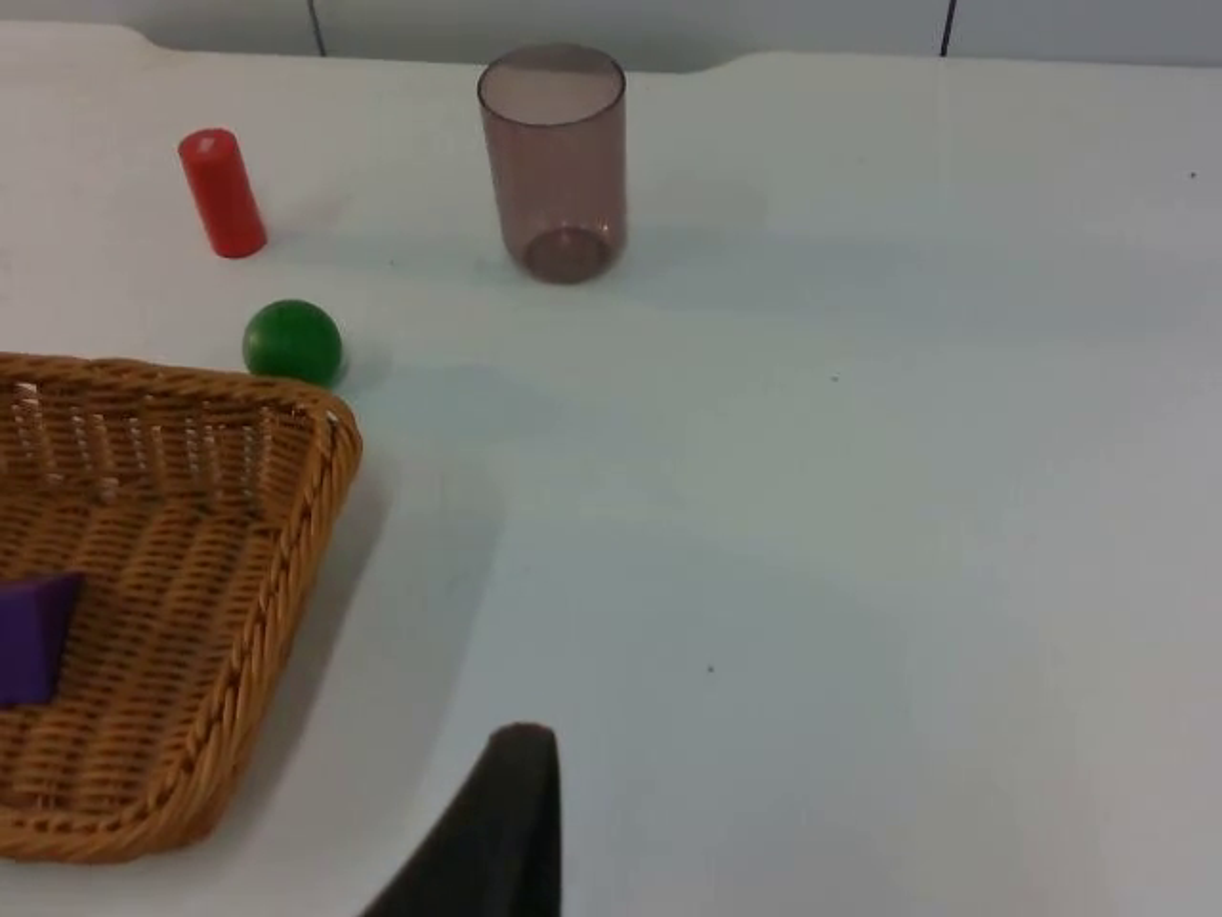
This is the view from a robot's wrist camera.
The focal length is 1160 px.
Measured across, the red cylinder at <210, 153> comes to 2.9 centimeters.
